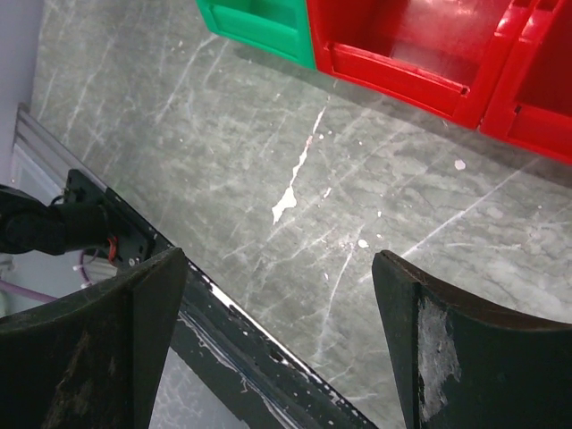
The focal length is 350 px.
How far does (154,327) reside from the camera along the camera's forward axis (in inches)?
4.62

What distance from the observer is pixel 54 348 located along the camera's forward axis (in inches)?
2.68

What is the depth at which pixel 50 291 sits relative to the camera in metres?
0.598

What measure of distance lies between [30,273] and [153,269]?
678 millimetres

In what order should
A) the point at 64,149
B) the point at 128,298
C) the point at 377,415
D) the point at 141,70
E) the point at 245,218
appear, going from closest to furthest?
the point at 128,298, the point at 377,415, the point at 245,218, the point at 141,70, the point at 64,149

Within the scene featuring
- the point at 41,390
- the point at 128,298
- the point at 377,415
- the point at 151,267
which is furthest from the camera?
the point at 377,415

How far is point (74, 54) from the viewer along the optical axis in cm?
48.6

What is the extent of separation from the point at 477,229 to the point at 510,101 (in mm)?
95

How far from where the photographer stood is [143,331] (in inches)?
4.27

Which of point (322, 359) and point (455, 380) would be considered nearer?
point (455, 380)

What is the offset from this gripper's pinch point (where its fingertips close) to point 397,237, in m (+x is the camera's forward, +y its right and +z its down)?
(0.125, 0.085, 0.003)

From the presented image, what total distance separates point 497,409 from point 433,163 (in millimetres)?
211

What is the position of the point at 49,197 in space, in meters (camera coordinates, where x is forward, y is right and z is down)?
(0.561, -0.392, -0.023)

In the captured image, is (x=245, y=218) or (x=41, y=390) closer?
(x=41, y=390)

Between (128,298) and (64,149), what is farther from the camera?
(64,149)

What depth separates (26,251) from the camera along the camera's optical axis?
379mm

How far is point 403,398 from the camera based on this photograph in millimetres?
112

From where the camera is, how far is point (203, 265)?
0.394 metres

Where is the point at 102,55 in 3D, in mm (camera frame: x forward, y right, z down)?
(453, -248, -203)

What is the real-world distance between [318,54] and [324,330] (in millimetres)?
230

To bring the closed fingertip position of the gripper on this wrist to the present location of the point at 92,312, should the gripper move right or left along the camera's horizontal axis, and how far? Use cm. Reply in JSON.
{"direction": "left", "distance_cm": 4.5}

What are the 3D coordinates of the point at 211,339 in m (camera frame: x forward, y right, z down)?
(0.397, -0.092, 0.144)

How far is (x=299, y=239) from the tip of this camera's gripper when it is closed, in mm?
173

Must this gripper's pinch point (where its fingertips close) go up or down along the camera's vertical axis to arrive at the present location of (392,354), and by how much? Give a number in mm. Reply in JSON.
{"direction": "down", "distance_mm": 33}

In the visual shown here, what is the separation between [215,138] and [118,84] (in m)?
0.183

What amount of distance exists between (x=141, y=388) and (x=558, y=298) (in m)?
0.246

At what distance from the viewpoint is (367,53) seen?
22.4 centimetres
